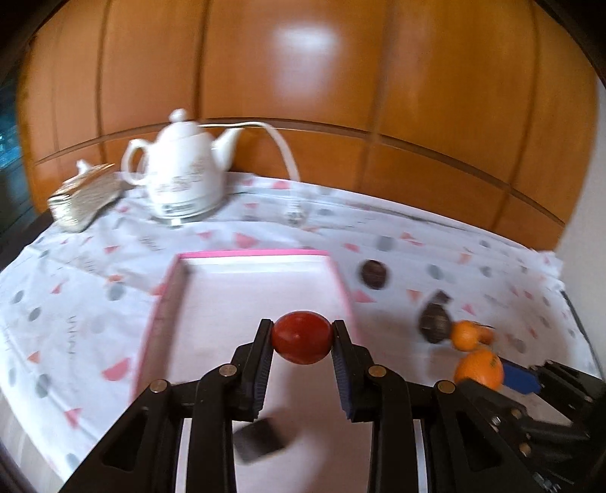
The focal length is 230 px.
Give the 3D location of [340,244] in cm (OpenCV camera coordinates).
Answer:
(6.0, -2.9, 34.7)

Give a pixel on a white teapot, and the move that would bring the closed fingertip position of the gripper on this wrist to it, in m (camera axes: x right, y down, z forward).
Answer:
(183,176), offset (-0.187, -0.174, 0.188)

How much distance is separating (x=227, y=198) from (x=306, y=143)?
19.9 centimetres

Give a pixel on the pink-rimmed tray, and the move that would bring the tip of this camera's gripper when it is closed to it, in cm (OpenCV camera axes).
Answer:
[250,255], offset (-6.0, -4.5, 14.4)

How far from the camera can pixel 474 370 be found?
0.114 m

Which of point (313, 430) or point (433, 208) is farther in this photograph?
point (433, 208)

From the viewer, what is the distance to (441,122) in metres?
0.347

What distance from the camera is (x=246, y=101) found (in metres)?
0.383

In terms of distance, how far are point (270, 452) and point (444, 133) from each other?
22.53 inches

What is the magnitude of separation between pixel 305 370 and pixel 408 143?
18.07 inches

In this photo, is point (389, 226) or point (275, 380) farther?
point (389, 226)

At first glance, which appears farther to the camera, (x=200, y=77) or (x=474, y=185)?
(x=474, y=185)

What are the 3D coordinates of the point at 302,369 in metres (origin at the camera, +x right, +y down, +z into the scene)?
(0.001, 0.094, 0.192)

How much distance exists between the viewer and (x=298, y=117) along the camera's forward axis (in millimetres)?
399

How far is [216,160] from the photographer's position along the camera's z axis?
355 mm

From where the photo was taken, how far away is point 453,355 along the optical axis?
218 millimetres

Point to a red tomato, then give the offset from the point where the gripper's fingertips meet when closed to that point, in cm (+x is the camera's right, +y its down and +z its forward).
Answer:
[302, 337], offset (0.1, -0.1, -2.7)

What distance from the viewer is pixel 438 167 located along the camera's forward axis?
0.411 m

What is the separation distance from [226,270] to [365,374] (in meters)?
0.232

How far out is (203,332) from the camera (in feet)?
0.686
